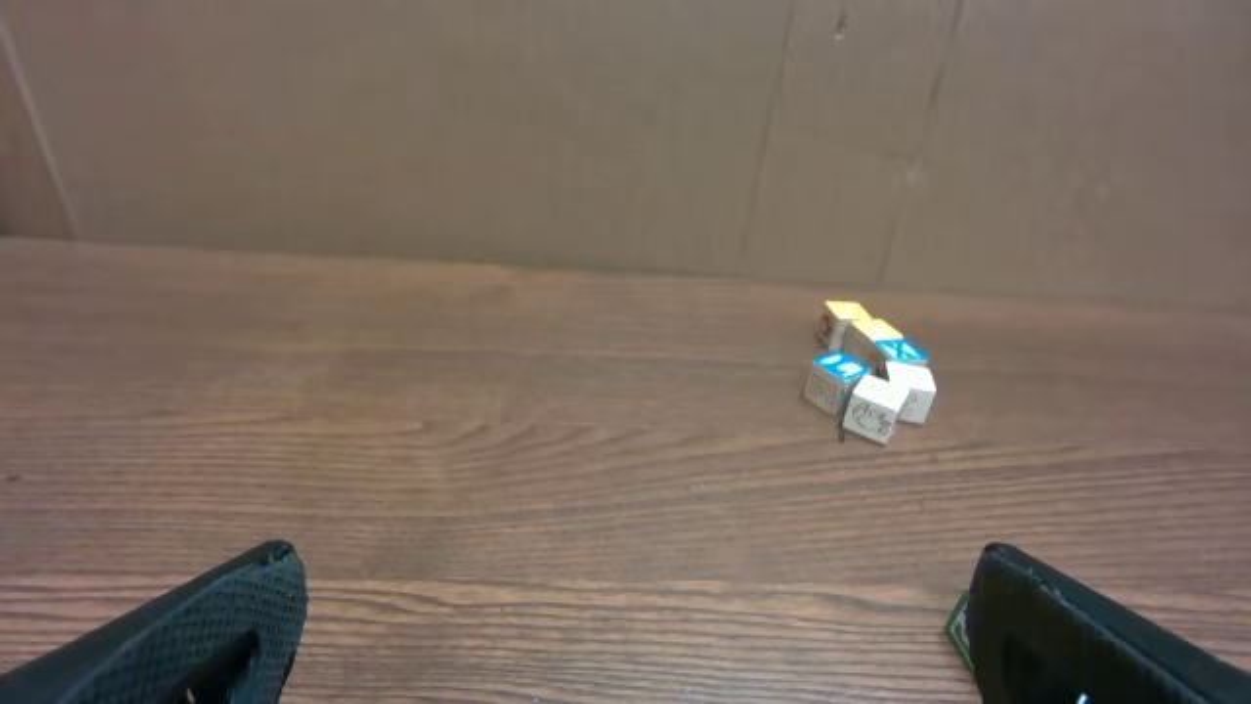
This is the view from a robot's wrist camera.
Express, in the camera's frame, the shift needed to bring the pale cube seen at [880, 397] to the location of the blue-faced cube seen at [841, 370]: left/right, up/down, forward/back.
1.7 cm to the left; 1.7 cm up; 2.5 cm forward.

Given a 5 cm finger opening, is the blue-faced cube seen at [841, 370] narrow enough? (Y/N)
Y.

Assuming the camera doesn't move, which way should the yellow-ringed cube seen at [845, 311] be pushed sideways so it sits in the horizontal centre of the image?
Left.

